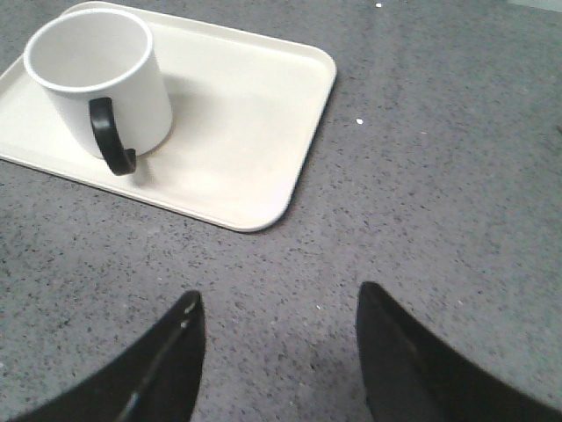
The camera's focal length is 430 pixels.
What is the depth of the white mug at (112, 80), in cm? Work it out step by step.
Actual span ~ 8.5 cm
Opposite edges: (62, 117), (153, 52)
Span in the image = sqrt((153 - 62)**2 + (117 - 52)**2) = 112 px
Depth = focal length * actual span / span in the image = 430 * 8.5 / 112 = 32.6 cm
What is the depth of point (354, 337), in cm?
29.7
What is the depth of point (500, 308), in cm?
30.8
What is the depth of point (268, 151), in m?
0.381
